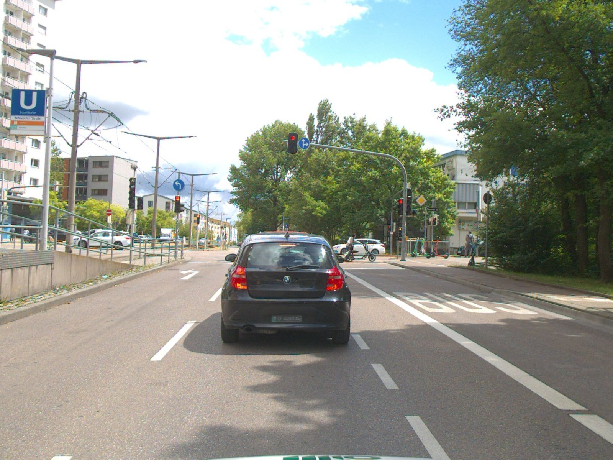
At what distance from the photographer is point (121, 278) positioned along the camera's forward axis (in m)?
16.9

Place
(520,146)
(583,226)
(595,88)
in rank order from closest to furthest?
(520,146) → (595,88) → (583,226)

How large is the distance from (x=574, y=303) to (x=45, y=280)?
419 inches

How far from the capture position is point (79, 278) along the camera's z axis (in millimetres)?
14684

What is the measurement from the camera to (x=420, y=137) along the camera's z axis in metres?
64.7

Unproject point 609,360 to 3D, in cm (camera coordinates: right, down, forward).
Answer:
(362, 148, 745)

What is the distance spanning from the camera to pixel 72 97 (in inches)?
1242

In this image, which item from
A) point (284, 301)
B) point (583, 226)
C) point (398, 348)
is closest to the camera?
point (284, 301)

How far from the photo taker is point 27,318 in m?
10.1

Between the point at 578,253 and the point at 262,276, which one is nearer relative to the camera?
the point at 262,276

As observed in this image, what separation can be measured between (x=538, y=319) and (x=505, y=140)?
7.64 metres

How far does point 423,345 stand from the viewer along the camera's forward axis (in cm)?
825

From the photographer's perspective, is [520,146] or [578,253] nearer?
[520,146]

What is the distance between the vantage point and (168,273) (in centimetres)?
2124

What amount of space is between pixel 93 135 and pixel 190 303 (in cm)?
2167

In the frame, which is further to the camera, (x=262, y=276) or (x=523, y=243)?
(x=523, y=243)

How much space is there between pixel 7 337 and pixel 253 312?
3.46 meters

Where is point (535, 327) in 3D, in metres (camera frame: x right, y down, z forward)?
(3.71, 1.51, 10.09)

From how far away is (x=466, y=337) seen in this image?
29.2ft

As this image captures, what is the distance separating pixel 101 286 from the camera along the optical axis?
14.5m

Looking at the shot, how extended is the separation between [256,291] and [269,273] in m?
0.26

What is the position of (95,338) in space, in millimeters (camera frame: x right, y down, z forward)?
(-2872, 1404, 8377)

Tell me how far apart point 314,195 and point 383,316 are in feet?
207
